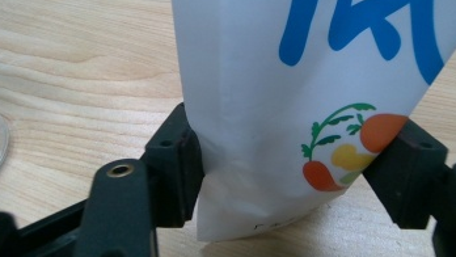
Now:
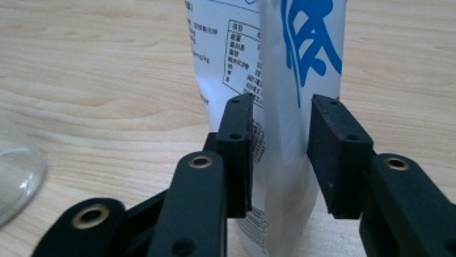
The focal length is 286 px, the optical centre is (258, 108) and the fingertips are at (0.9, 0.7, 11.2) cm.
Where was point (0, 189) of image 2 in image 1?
out of view
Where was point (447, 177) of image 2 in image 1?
out of view
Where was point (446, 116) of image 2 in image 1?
out of view
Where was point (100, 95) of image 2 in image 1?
[81, 49]
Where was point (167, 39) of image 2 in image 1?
out of view
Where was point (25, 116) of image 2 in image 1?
out of view
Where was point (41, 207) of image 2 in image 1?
[4, 193]
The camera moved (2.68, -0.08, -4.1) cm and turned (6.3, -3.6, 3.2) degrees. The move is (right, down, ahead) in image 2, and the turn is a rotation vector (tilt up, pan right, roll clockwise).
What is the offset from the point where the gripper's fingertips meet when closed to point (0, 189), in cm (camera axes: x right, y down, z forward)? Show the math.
Match in image 1: out of view, so can't triangulate
Estimated depth: about 16.6 cm
Right of the camera = (x - centre x) * depth / focal length = (0 - 258) * 16.6 / 286 = -15.0 cm
Down from the camera = (y - centre y) * depth / focal length = (189 - 108) * 16.6 / 286 = 4.7 cm
From the fingertips = (right, down, depth) - fingertips = (-15.0, 4.7, 16.6) - (0.9, 0.7, 11.2) = (-15.9, 4.0, 5.4) cm
Would the fingertips close on that exact spot? no
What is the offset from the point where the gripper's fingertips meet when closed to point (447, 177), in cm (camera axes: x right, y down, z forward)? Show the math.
Match in image 1: out of view, so can't triangulate
Estimated depth: about 17.9 cm
Right of the camera = (x - centre x) * depth / focal length = (447 - 258) * 17.9 / 286 = 11.8 cm
Down from the camera = (y - centre y) * depth / focal length = (177 - 108) * 17.9 / 286 = 4.3 cm
From the fingertips = (right, down, depth) - fingertips = (11.8, 4.3, 17.9) - (0.9, 0.7, 11.2) = (10.9, 3.6, 6.7) cm
Would the fingertips close on that exact spot? no
